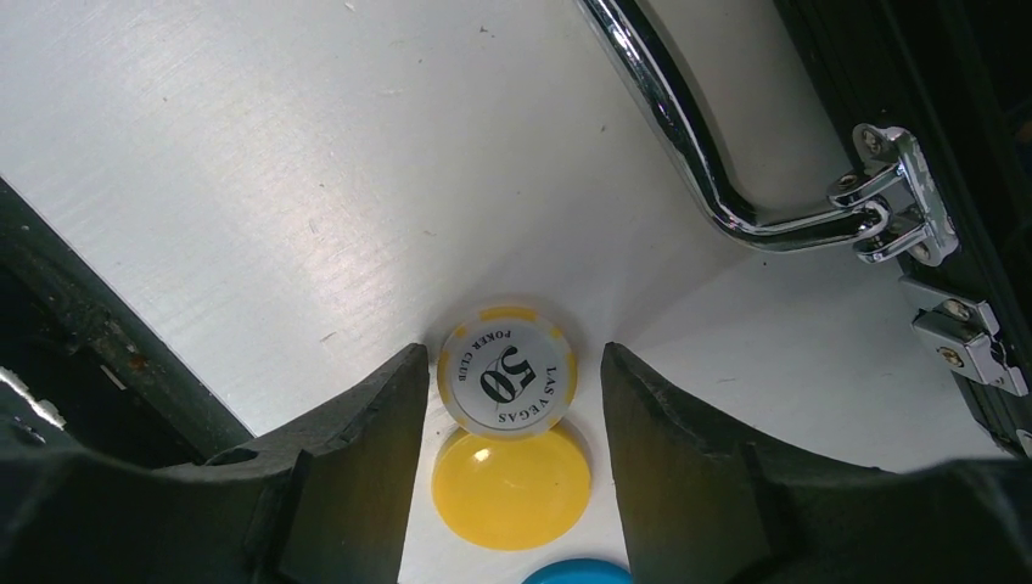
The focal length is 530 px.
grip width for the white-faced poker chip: 3.9 cm
